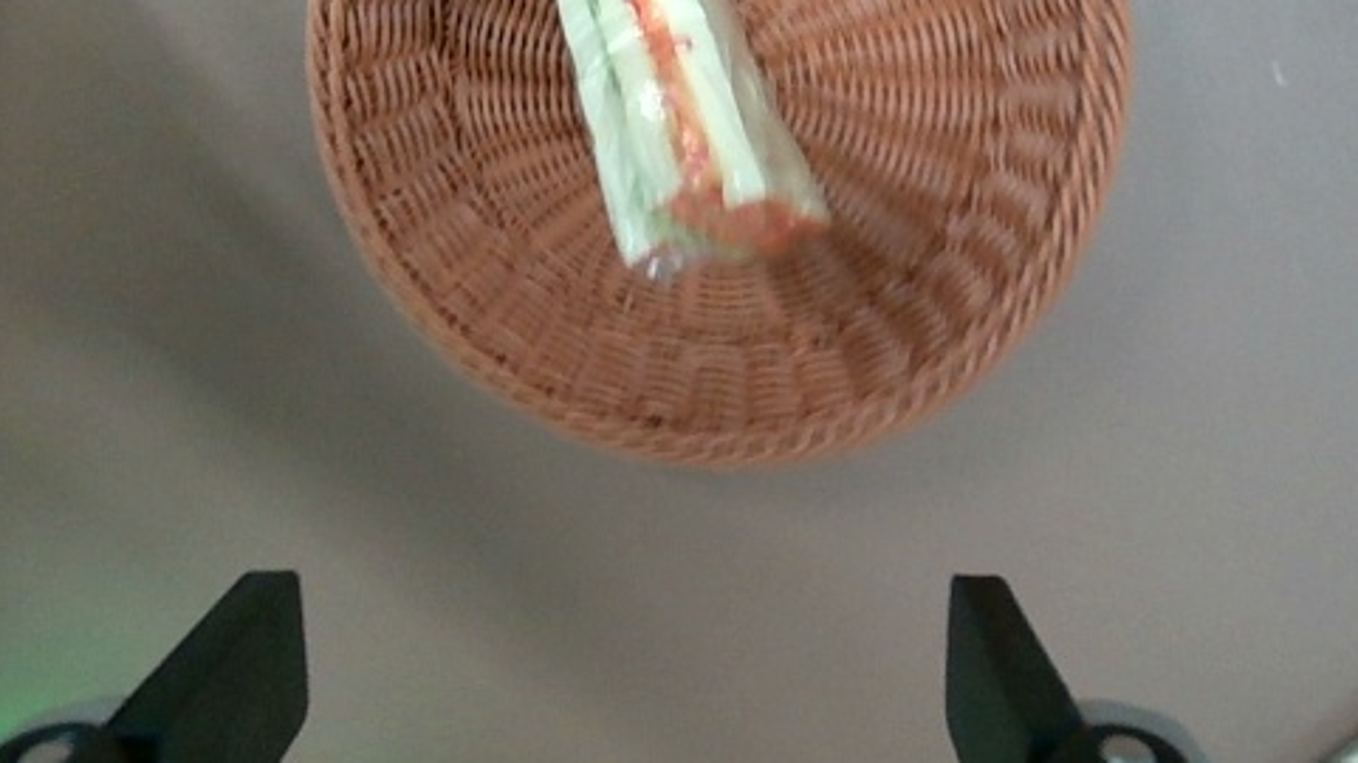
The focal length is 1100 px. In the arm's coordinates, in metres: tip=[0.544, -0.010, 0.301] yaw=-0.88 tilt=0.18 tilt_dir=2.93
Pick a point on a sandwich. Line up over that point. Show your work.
Sandwich: pixel (676, 80)
Spot straight below the gripper: (753, 249)
Offset right in the image ≈ -0.025 m
Offset up in the image ≈ 0.049 m
Image right, in the arm's axes = (cos(yaw), sin(yaw)) = (cos(-0.88), sin(-0.88)) = (0.637, -0.771)
Image up, in the arm's axes = (-sin(yaw), cos(yaw)) = (0.771, 0.637)
Move = offset right · image right + offset up · image up = -0.025 · (0.637, -0.771) + 0.049 · (0.771, 0.637) = (0.022, 0.050) m
Goal = tip + move = (0.544, -0.010) + (0.022, 0.050) = (0.566, 0.040) m
Distance to move = √(0.022² + 0.050²) = 0.055 m
Already lined up (within 0.02 m)? 0.055 ≥ 0.02, so no
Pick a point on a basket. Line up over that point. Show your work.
Basket: pixel (935, 55)
Spot straight below the gripper: (753, 249)
Offset right in the image ≈ 0.059 m
Offset up in the image ≈ 0.048 m
Image right, in the arm's axes = (cos(yaw), sin(yaw)) = (cos(-0.88), sin(-0.88)) = (0.637, -0.771)
Image up, in the arm's axes = (-sin(yaw), cos(yaw)) = (0.771, 0.637)
Move = offset right · image right + offset up · image up = 0.059 · (0.637, -0.771) + 0.048 · (0.771, 0.637) = (0.075, -0.015) m
Goal = tip + move = (0.544, -0.010) + (0.075, -0.015) = (0.619, -0.025) m
Distance to move = √(0.075² + (-0.015)²) = 0.076 m
Already lined up (within 0.02 m)? 0.076 ≥ 0.02, so no
